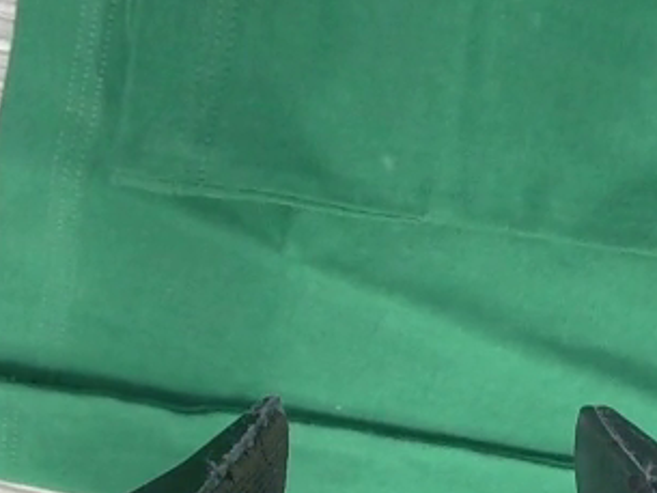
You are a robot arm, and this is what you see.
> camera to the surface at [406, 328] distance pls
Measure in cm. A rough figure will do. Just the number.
24
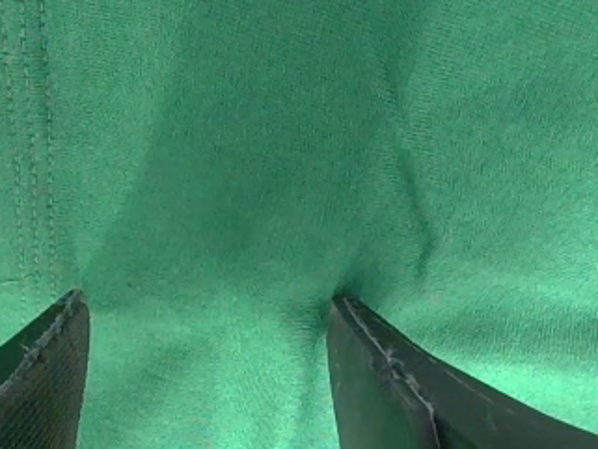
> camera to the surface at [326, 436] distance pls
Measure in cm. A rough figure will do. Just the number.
18
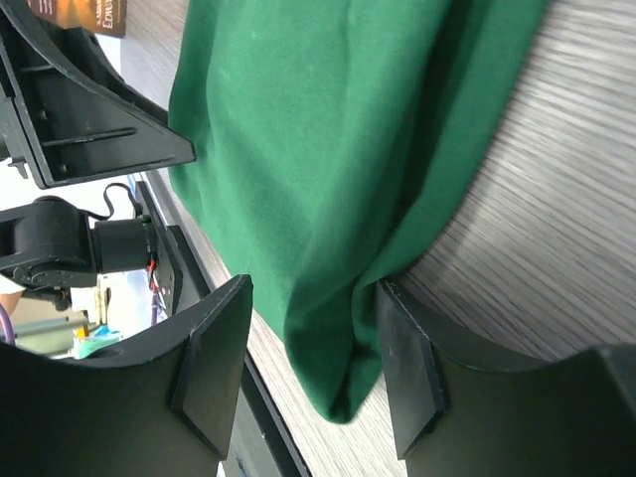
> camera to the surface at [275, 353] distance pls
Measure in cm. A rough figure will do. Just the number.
24
